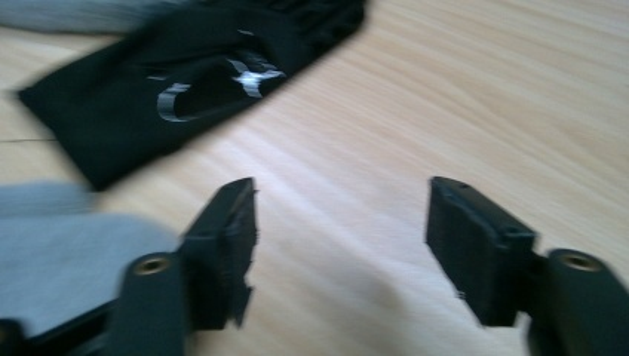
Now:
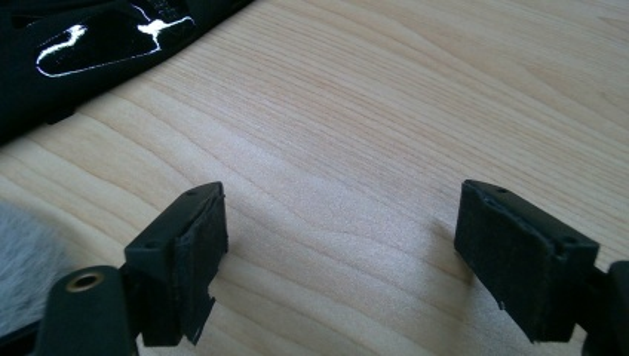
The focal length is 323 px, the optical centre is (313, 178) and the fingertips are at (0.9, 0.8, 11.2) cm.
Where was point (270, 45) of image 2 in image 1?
[343, 97]
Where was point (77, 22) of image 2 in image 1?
[188, 74]
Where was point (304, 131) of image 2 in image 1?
[370, 174]
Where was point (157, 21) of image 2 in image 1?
[247, 73]
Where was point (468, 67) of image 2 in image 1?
[510, 126]
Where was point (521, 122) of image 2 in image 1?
[556, 178]
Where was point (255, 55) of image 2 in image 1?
[332, 106]
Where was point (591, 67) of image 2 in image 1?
[618, 131]
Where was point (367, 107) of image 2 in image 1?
[422, 157]
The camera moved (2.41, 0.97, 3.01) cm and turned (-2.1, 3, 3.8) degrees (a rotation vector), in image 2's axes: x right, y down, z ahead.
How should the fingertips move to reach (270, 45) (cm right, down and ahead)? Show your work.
Match in image 1: (343, 97)
Lens distortion: small
Corrected for the turn = (343, 97) rotated by (2.1, -3, -3.8) degrees = (320, 83)
Parallax in x = 320 − 270 = 50 px
Pixels from centre = 320 − 313 = 7 px
Depth = (focal length × move right − pixels from centre × move ahead) / parallax = (323 × 2.41 − 7 × 3.01) / 50 = (778.43 − 21.07) / 50 = 757.36 / 50 = 15.1 cm
Right of the camera = (x − centre x) × depth / focal length = (270 − 313) × 15.1 / 323 = -2.0 cm
Down from the camera = (y − centre y) × depth / focal length = (45 − 178) × 15.1 / 323 = -6.2 cm
Offset = (right, down, depth) − fingertips = (-2.0, -6.2, 15.1) − (0.9, 0.8, 11.2) = (-2.9, -7.0, 3.9) cm
Between the fingers? no
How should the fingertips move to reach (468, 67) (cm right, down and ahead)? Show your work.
Match in image 1: (510, 126)
Lens distortion: small
Corrected for the turn = (510, 126) rotated by (2.1, -3, -3.8) degrees = (485, 103)
Parallax in y = 103 − 67 = 36 px
Pixels from centre = 103 − 178 = -75 px
Depth = (focal length × move down − pixels from centre × move ahead) / parallax = (323 × 0.97 − (-75) × 3.01) / 36 = (313.31 − (-225.75)) / 36 = 539.06 / 36 = 15.0 cm
Right of the camera = (x − centre x) × depth / focal length = (468 − 313) × 15.0 / 323 = 7.2 cm
Down from the camera = (y − centre y) × depth / focal length = (67 − 178) × 15.0 / 323 = -5.2 cm
Offset = (right, down, depth) − fingertips = (7.2, -5.2, 15.0) − (0.9, 0.8, 11.2) = (6.3, -6.0, 3.8) cm
Between the fingers? no
